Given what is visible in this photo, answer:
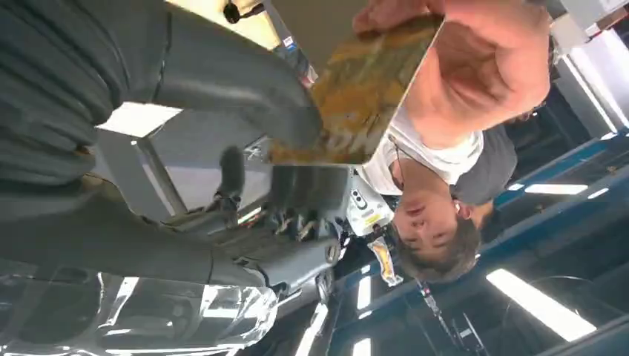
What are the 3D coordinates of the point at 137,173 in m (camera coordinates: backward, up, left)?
(-1.383, 0.031, 0.769)

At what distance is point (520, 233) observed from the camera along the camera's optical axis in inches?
156.12

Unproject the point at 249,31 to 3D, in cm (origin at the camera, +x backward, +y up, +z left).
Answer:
(-49.1, 22.9, 10.1)

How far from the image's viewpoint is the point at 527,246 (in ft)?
13.202

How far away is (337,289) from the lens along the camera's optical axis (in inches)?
213.25

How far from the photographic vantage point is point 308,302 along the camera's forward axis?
17.382 ft

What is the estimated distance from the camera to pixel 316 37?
1.032ft

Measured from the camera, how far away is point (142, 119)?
1.876 ft

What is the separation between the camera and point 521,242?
4003mm

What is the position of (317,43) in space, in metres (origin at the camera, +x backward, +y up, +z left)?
(-0.312, 0.134, -0.002)

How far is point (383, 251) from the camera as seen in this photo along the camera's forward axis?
2.028 meters

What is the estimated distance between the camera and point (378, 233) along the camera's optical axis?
2.093 metres

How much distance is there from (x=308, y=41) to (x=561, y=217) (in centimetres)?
471.4
